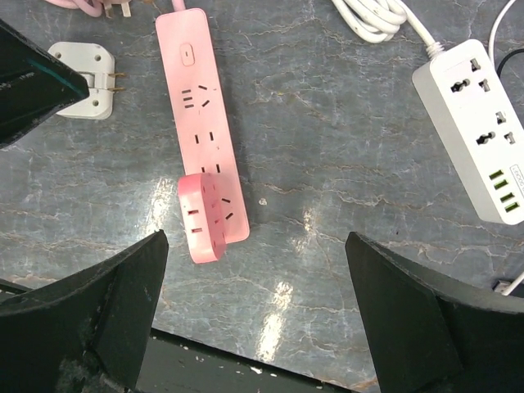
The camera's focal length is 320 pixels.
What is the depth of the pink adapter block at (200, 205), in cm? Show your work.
True size: about 6.2 cm
Edges: (195, 174), (211, 261)
Size in pixels = sqrt((211 - 195)^2 + (261 - 174)^2) = 88 px
Distance from the camera = focal length * true size / size in pixels = 320 * 6.2 / 88 = 22.5 cm
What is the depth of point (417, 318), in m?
0.084
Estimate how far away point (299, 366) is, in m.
0.310
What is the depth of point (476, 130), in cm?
26.6
